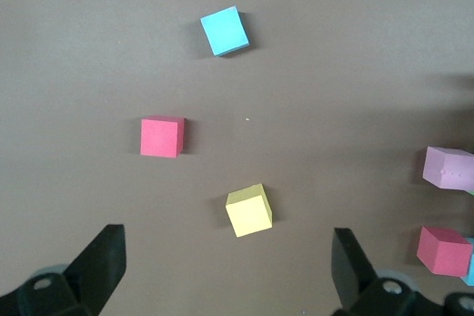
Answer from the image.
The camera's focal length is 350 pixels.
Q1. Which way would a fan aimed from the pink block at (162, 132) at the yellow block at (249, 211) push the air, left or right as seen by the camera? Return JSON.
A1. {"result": "right"}

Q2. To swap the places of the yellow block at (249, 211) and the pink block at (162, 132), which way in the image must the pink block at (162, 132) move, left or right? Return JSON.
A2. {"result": "right"}

